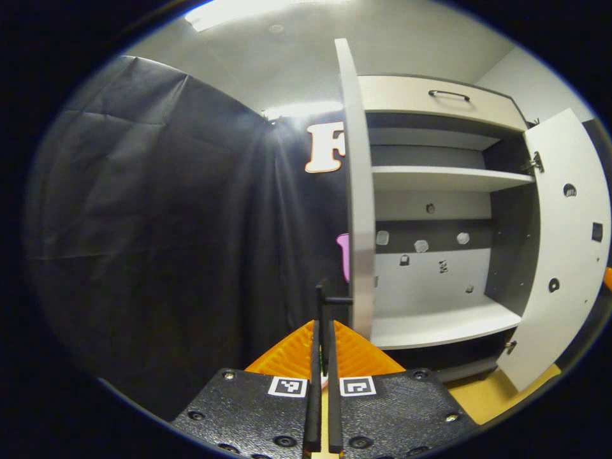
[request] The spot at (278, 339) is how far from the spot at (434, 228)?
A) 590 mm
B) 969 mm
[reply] B) 969 mm
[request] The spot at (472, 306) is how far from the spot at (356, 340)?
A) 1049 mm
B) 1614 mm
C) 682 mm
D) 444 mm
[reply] C) 682 mm
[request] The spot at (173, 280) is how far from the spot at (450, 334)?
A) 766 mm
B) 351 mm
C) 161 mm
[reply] A) 766 mm
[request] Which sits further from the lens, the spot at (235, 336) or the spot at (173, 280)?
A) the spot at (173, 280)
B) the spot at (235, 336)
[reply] B) the spot at (235, 336)
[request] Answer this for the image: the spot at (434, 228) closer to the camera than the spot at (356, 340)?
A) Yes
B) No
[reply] B) No
